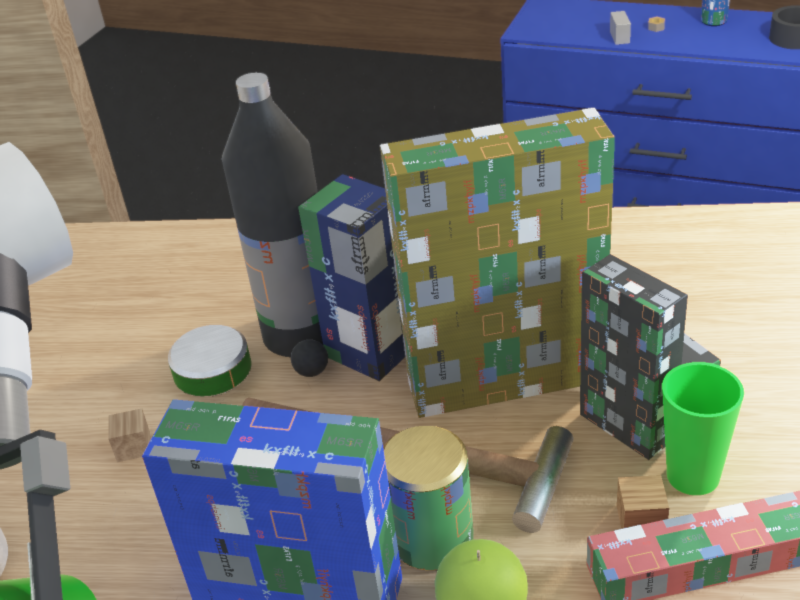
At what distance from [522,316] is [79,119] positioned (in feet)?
3.85

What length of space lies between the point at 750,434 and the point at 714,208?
0.38 metres

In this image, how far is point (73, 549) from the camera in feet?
3.23

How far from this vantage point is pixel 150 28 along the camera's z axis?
4.17m

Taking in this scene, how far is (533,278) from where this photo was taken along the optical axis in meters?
0.99

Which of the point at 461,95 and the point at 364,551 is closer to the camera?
the point at 364,551

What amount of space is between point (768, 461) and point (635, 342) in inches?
7.22

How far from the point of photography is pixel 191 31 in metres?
4.11

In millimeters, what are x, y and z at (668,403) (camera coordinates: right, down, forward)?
(229, 88, 912)

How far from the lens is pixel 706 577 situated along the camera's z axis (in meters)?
0.88

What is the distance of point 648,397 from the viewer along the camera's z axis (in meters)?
0.96

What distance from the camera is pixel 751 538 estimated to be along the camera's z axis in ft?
2.88

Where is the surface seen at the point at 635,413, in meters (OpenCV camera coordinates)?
(0.217, 0.105, 0.986)

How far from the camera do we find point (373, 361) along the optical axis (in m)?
1.11

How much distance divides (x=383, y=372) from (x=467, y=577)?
32.5cm

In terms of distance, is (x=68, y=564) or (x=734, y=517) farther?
(x=68, y=564)

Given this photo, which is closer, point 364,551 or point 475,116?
point 364,551
